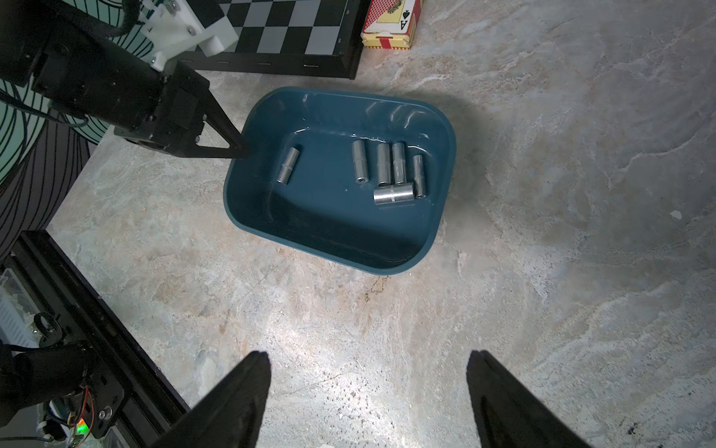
> what's the forward distance to the outer socket located at (359, 146) from the fingertips along the tool axis
Approximately 25.4 centimeters.
> Check whether the end effector's approach axis comes within 5 centimeters of the outer socket located at (359, 146).
yep
> move needed by the fingertips to reach the silver socket located at (384, 148), gripper frame
2.4 centimeters right, 2.6 centimeters up and 24.4 centimeters forward to get there.
